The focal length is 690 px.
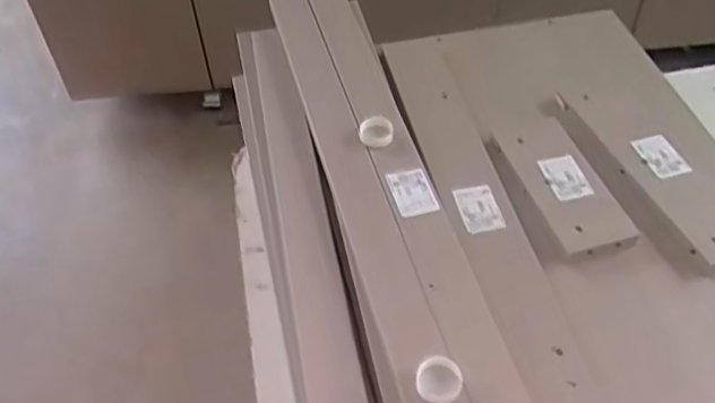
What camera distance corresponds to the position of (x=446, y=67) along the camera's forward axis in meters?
0.886

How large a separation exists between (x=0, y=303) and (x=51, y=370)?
0.204 metres

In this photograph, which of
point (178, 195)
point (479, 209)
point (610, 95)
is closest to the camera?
point (479, 209)

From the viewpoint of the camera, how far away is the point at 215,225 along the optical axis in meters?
1.646

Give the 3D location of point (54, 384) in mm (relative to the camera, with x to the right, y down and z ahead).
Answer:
(-582, 351, 1332)

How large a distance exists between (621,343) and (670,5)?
56.04 inches

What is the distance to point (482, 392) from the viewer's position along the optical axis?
0.567 m

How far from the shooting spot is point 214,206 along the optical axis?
65.48 inches

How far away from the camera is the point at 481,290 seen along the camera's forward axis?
63.9 centimetres

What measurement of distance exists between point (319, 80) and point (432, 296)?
1.160 ft

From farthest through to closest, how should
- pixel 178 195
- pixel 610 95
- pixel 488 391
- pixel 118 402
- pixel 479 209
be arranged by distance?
pixel 178 195 → pixel 118 402 → pixel 610 95 → pixel 479 209 → pixel 488 391

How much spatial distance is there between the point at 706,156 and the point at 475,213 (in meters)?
0.266

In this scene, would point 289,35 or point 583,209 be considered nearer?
point 583,209

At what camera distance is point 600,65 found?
2.760 ft

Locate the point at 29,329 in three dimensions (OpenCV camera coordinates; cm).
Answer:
(-66.3, 26.0, 140.1)

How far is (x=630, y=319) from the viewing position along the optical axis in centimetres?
63.5

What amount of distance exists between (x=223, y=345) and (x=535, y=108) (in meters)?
0.802

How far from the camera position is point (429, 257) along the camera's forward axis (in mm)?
655

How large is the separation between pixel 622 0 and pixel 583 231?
1265mm

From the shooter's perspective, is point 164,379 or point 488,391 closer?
point 488,391

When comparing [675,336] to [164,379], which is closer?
[675,336]

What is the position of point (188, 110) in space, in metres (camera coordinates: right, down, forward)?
(-0.430, -0.231, 1.760)

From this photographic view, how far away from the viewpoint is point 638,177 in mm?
747
